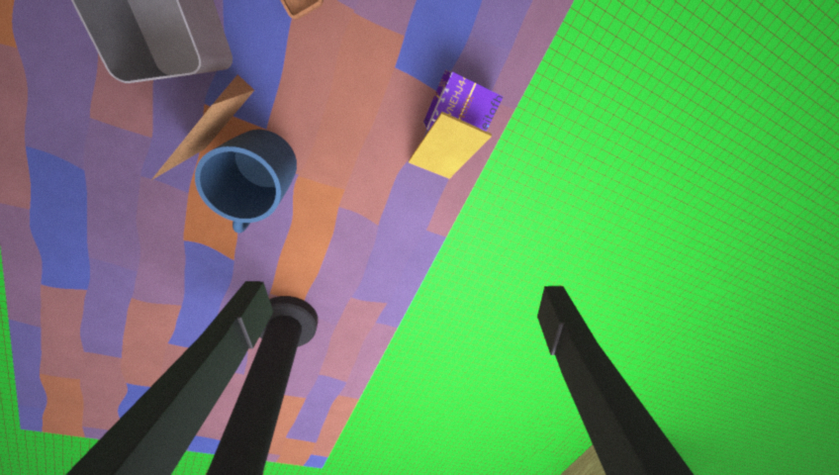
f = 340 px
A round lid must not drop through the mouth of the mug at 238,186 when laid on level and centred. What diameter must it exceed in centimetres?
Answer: 6.9 centimetres
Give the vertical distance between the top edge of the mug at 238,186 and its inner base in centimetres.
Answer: 8.5 centimetres
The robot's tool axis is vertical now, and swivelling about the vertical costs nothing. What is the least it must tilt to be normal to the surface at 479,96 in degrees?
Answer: 0°
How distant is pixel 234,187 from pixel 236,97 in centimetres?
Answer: 10.3 centimetres
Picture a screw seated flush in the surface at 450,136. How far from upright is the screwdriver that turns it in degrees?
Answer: 42°
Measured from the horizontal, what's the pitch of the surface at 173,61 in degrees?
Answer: 0°
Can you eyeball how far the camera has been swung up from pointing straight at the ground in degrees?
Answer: 30°
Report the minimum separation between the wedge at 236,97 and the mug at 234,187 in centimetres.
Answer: 1.5 centimetres
